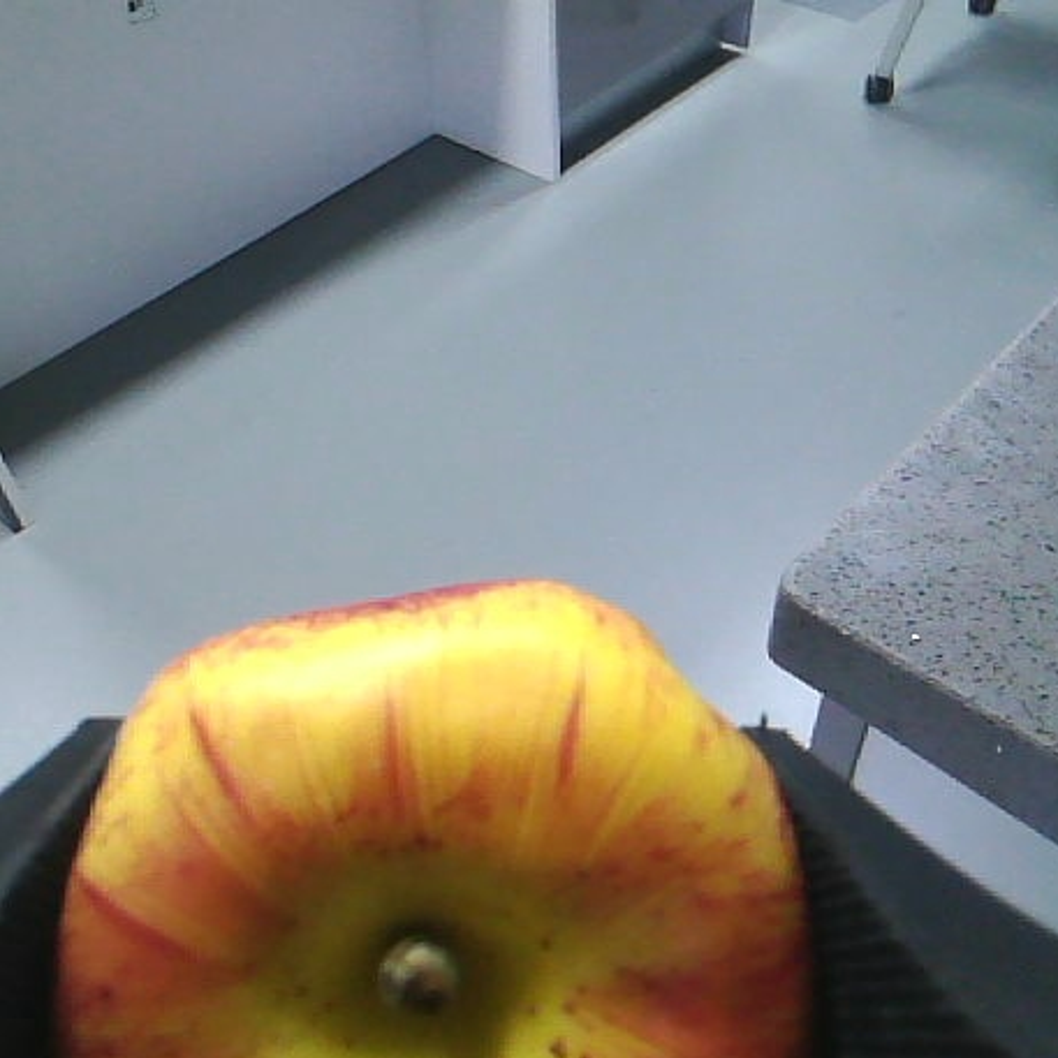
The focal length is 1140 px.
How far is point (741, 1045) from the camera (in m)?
0.09
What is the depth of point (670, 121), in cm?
228.9
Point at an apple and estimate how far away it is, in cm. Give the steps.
Location: (431, 857)
Edge pixels: (79, 846), (795, 846)
Size in the image = 795 - 79 = 716 px
Physical size ≈ 5.7 cm
Distance from the camera = focal length × physical size / size in the image = 1140 × 5.7 / 716 = 9.1 cm
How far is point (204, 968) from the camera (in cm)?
8.6
